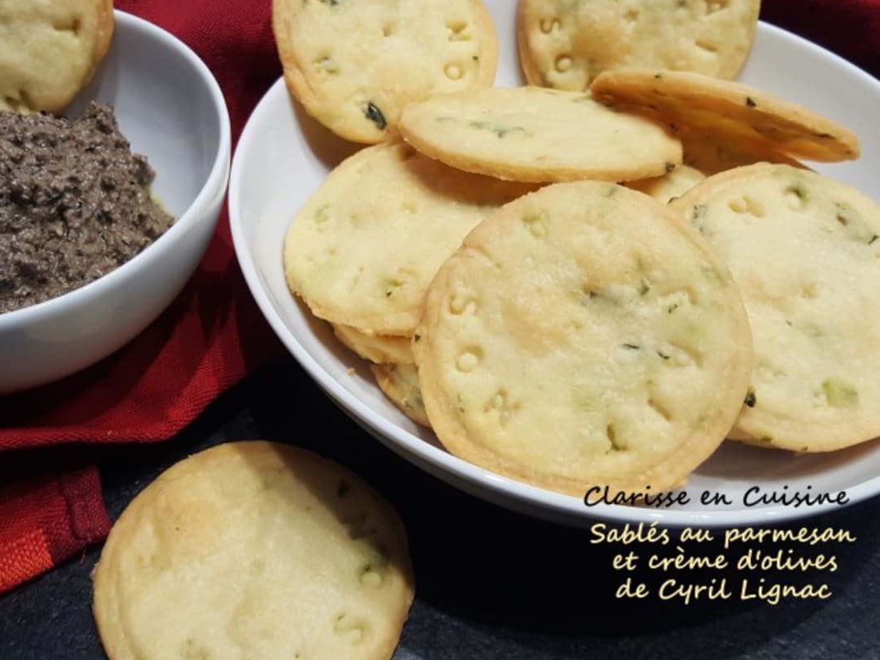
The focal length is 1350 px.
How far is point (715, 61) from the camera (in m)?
0.32
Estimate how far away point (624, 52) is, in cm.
32.4
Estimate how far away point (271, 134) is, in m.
0.31
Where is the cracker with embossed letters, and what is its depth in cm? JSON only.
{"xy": [584, 341], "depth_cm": 25.8}
